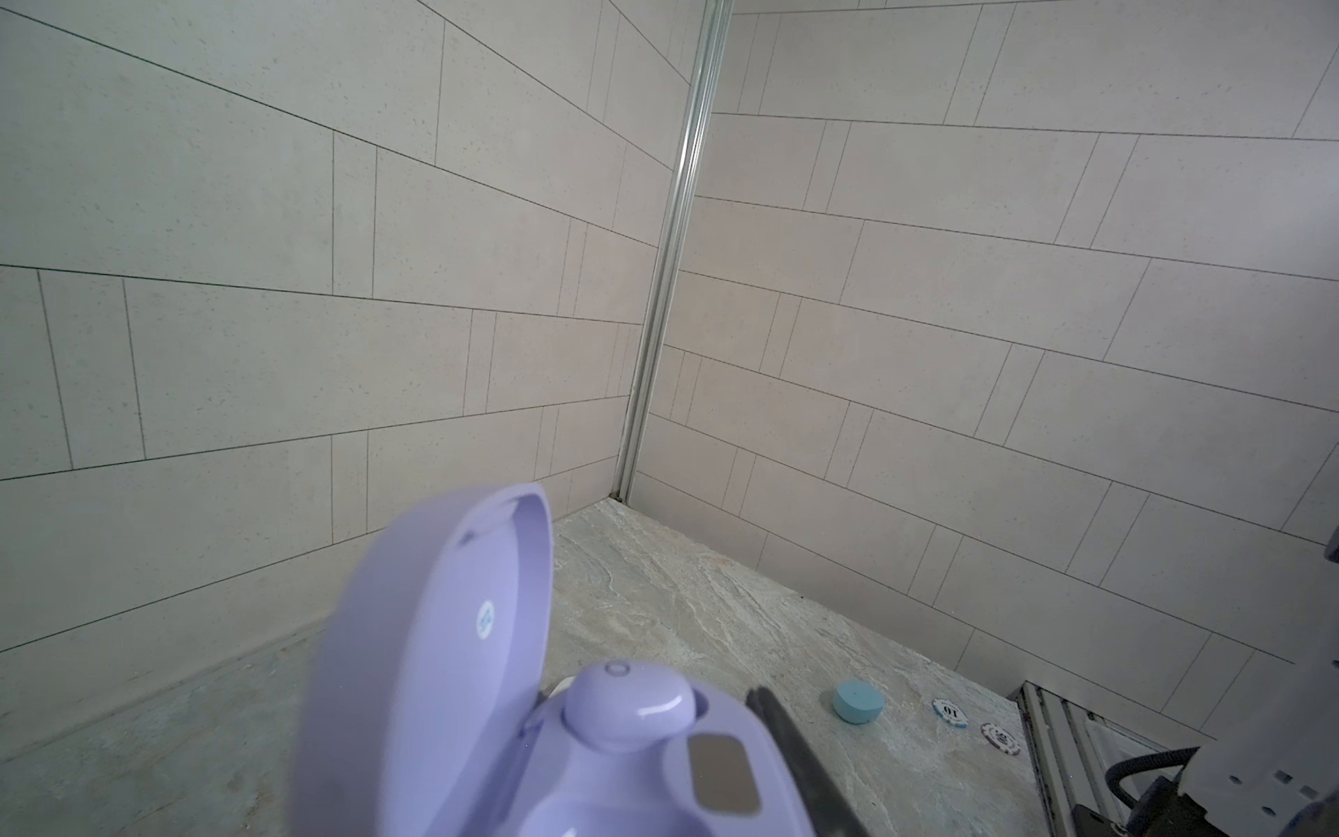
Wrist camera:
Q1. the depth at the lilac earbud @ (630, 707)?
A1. It's about 7.6 centimeters away.

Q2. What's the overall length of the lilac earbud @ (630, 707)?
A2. I make the lilac earbud @ (630, 707) about 2.2 centimeters.

